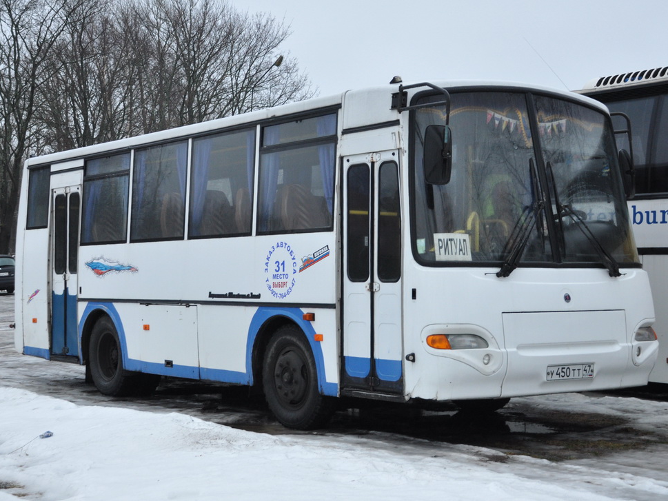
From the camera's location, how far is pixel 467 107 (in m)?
8.48

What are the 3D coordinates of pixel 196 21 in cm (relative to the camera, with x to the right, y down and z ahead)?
(-550, -917, 4035)

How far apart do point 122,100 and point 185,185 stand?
2945 cm

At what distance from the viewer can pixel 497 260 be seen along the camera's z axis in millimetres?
8295

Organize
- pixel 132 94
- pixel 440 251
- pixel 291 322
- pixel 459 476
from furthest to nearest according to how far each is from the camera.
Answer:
pixel 132 94 → pixel 291 322 → pixel 440 251 → pixel 459 476

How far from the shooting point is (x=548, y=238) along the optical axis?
8.61m

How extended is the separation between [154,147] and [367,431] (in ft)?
15.8

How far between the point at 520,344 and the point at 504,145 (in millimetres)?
1694

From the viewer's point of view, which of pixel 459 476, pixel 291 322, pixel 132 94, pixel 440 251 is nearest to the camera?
pixel 459 476

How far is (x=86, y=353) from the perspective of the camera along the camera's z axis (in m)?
13.6

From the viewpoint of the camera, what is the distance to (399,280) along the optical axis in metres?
8.46

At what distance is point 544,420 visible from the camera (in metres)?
10.2

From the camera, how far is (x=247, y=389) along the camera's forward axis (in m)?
13.4

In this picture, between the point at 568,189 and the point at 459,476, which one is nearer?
the point at 459,476

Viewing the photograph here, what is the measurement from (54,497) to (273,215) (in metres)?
4.01

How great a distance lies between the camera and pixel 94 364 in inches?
527

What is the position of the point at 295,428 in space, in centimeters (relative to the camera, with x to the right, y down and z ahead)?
(-37, 170, 964)

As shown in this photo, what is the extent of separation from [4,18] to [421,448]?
134ft

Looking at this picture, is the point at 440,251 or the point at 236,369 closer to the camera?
the point at 440,251

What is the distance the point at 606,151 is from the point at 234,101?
32.2 m

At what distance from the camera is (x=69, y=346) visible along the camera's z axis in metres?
13.9

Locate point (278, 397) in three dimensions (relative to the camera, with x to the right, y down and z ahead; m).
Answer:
(-0.54, 1.45, 9.89)

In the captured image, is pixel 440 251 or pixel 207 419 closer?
pixel 440 251
